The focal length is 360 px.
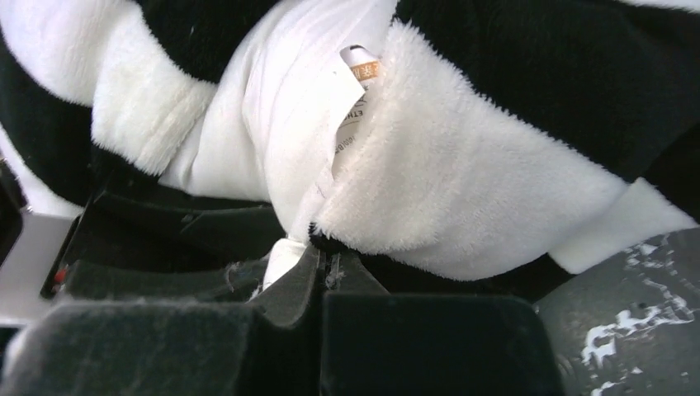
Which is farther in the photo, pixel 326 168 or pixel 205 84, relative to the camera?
pixel 205 84

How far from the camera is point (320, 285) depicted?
0.091 meters

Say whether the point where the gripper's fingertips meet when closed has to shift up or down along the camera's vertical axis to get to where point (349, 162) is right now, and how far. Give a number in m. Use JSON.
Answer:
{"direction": "up", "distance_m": 0.030}

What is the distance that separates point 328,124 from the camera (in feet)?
0.396

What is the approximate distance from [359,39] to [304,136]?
38 millimetres

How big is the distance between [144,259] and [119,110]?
2.97 inches

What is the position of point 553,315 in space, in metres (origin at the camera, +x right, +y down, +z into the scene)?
(0.135, 0.076, 0.236)

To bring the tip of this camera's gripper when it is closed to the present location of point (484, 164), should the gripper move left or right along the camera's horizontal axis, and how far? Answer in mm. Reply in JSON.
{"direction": "right", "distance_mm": 50}

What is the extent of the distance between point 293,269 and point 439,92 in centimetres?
6.8

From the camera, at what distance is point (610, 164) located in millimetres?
108

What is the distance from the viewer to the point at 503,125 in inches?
4.20

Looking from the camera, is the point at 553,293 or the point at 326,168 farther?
the point at 553,293

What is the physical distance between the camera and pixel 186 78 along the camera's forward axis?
16.0cm

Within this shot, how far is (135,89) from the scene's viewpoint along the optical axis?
0.539ft

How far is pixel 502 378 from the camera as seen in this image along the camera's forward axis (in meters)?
0.029

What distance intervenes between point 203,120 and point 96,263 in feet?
0.273

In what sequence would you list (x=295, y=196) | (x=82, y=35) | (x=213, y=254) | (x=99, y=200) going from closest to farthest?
(x=295, y=196)
(x=82, y=35)
(x=99, y=200)
(x=213, y=254)

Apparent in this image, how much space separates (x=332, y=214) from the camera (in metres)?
0.118

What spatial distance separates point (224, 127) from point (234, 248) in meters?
0.080

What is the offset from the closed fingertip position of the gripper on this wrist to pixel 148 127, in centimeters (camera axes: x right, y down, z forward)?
(-8.8, -5.3, 1.9)

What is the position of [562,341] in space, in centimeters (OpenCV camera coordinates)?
(14.0, 9.2, 23.4)

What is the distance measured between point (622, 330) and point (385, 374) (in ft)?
0.854

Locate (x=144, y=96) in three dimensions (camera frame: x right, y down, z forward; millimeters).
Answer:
(-96, -49, 165)

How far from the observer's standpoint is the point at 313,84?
126 millimetres

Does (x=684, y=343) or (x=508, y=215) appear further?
(x=684, y=343)

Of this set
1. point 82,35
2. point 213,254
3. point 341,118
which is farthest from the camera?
point 213,254

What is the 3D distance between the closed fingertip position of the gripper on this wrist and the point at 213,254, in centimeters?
10.2
